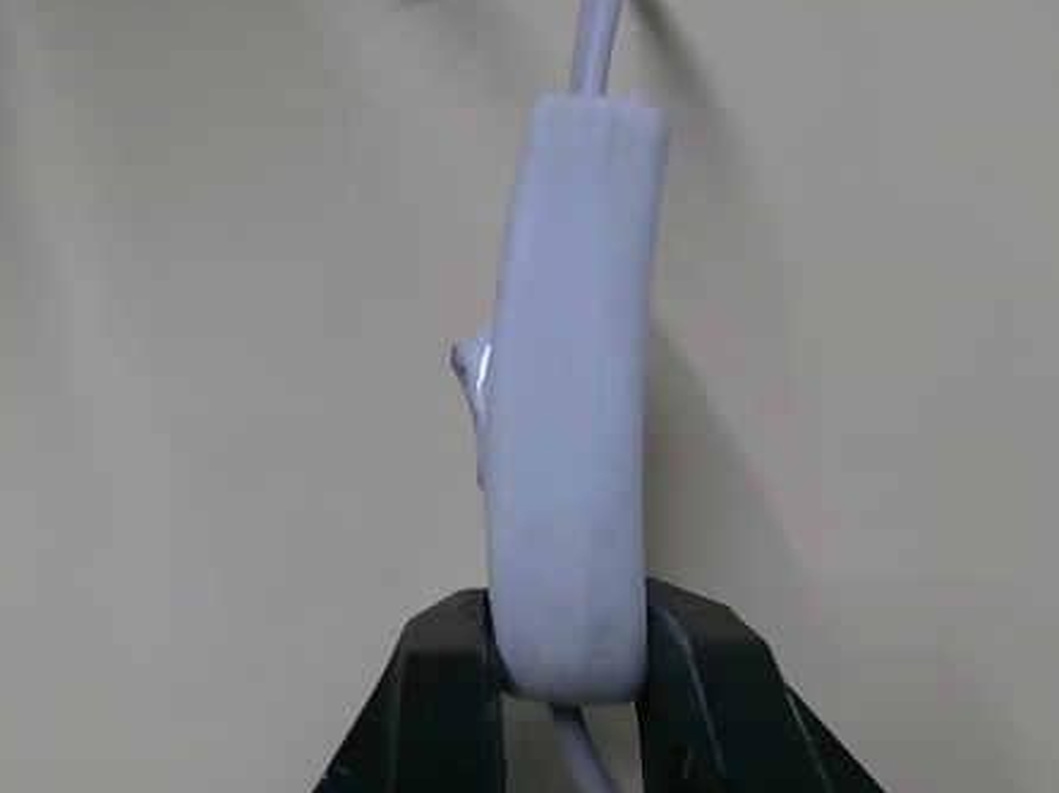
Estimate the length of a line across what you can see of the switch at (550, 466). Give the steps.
Actual size ≈ 5.6 cm
Edge pixels: (542, 697), (565, 96)
Size in the image = √((565 - 542)² + (697 - 96)²) = 601 px
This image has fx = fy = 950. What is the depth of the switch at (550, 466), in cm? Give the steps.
Distance from the camera = focal length · actual size / size in the image = 950 · 5.6 / 601 = 8.9 cm
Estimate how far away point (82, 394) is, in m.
0.141
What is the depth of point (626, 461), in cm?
8.3
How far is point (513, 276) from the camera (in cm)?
8.7
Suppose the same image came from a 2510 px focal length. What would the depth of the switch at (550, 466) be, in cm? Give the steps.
Distance from the camera = focal length · actual size / size in the image = 2510 · 5.6 / 601 = 23.4 cm
